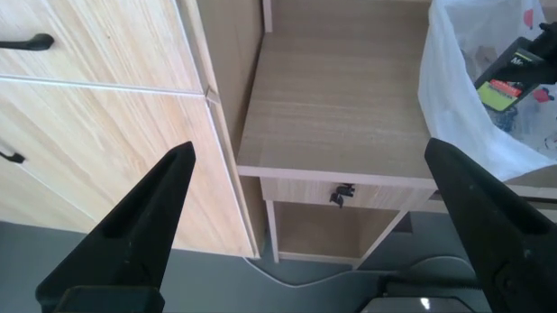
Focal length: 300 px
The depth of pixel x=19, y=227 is 118.2 centimetres.
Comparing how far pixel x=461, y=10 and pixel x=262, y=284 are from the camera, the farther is pixel x=262, y=284.
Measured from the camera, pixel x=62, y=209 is 86.6 centimetres away.
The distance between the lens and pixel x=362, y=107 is 50.7 centimetres.
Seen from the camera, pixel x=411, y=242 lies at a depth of 109.6 centimetres.
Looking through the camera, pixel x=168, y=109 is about 40.1 centimetres away.
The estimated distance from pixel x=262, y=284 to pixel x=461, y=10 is 94.8 centimetres.
